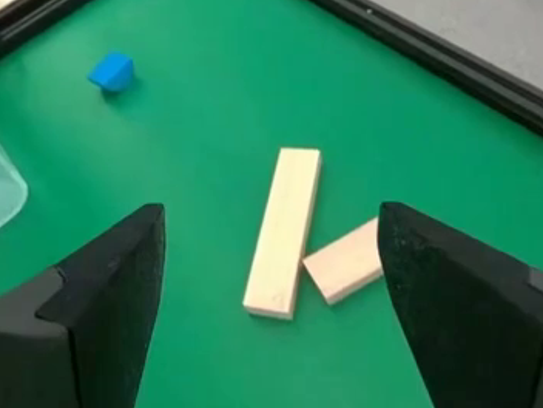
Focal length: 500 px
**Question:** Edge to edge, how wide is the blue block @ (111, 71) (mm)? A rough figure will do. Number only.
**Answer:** 40

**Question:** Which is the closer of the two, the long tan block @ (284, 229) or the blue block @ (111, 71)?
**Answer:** long tan block

